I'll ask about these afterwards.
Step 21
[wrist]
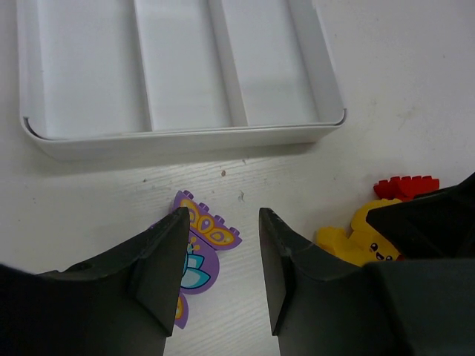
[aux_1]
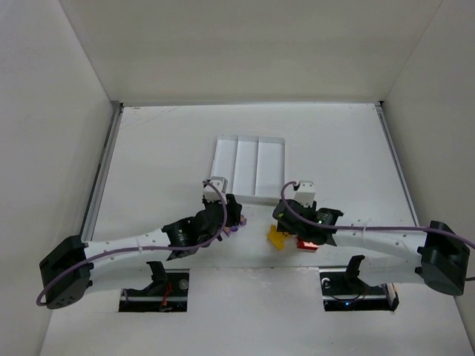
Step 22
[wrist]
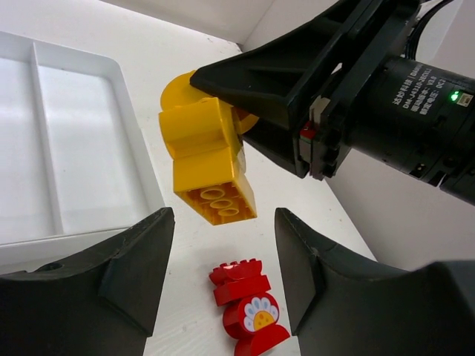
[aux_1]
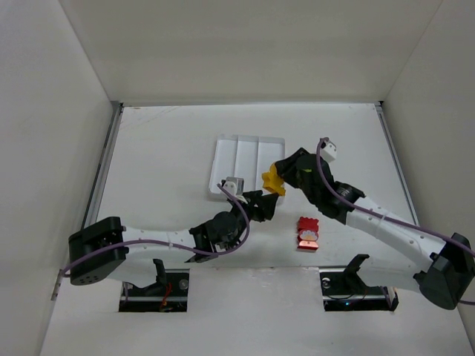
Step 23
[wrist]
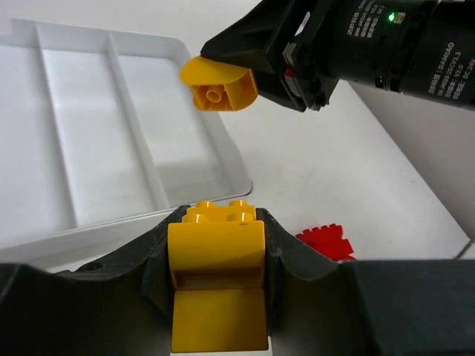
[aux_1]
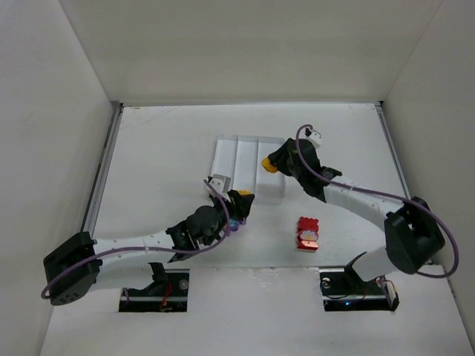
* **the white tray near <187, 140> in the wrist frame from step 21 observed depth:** 232 mm
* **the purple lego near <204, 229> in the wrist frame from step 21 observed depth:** 220 mm
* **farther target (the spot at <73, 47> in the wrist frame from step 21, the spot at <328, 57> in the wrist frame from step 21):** the spot at <328, 57> in the wrist frame from step 21
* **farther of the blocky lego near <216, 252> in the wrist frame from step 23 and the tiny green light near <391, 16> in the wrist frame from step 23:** the tiny green light
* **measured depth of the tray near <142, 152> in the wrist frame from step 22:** 361 mm
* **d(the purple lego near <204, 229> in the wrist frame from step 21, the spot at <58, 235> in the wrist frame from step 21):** 108 mm
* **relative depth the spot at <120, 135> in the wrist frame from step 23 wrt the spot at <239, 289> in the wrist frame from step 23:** 242 mm
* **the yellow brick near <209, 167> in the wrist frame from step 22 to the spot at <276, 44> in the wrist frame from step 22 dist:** 88 mm
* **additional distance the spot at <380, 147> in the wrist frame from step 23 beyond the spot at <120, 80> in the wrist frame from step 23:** 225 mm
